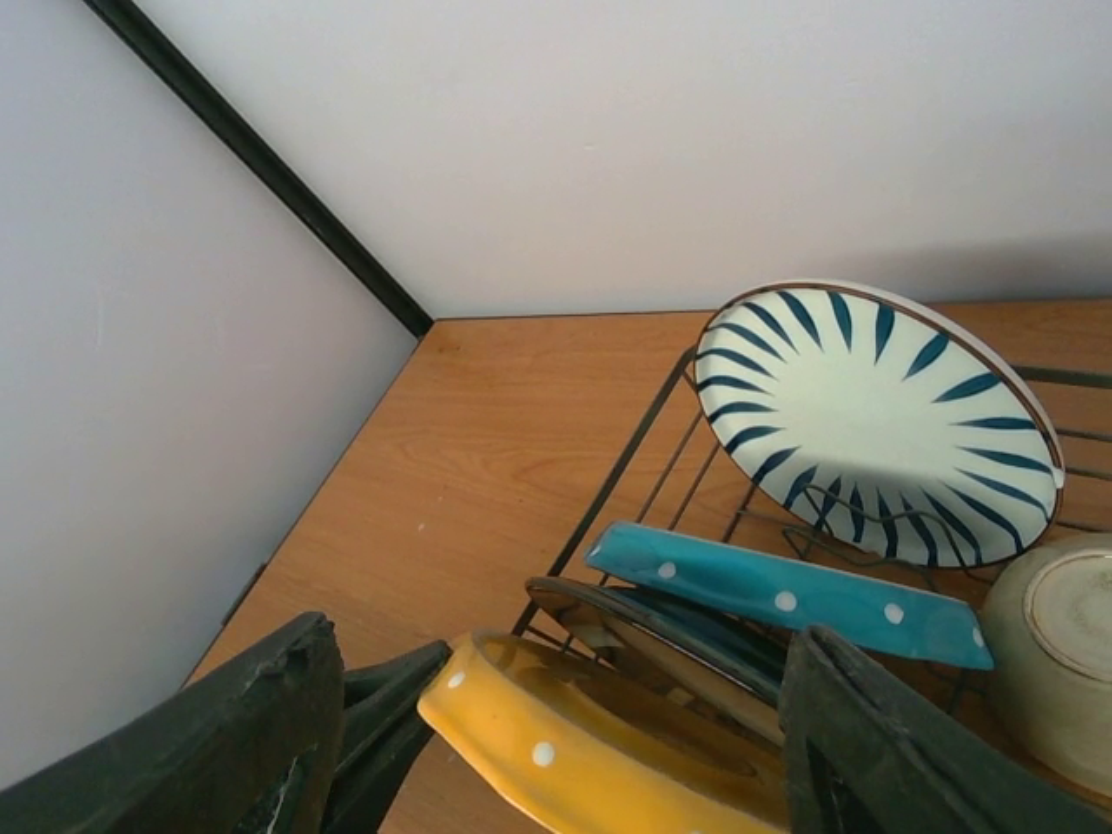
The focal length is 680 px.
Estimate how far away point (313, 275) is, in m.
0.904
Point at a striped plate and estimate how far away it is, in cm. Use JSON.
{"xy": [881, 424], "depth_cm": 36.3}
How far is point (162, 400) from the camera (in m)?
0.784
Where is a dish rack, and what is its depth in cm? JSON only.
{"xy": [673, 478], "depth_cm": 55.6}
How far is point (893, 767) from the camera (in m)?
0.065
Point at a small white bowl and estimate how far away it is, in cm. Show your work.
Location: (1048, 607)
Edges: (1046, 546), (1046, 763)
Size in the image = 763 − 546 = 217 px
Physical size ≈ 10.0 cm
Distance = focal length × physical size / size in the image = 680 × 10.0 / 217 = 31.3 cm
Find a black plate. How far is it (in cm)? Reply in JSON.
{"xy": [657, 638], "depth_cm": 23.8}
